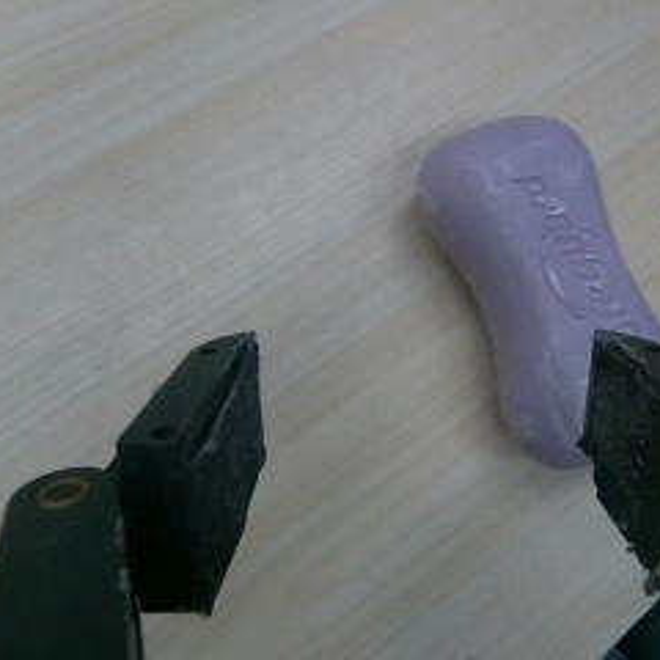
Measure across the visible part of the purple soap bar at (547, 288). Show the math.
Physical size ~ 4.1 cm
Edges: (482, 315), (623, 259)
Size in the image = sqrt((623 - 482)**2 + (315 - 259)**2) = 152 px
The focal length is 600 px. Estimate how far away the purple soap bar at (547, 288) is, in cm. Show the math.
Distance from the camera = focal length * physical size / size in the image = 600 * 4.1 / 152 = 16.2 cm
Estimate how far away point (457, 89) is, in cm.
18.7
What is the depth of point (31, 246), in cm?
15.2
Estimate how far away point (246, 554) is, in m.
0.15
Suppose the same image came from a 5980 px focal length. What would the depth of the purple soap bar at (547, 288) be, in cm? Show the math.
Distance from the camera = focal length * physical size / size in the image = 5980 * 4.1 / 152 = 161.3 cm
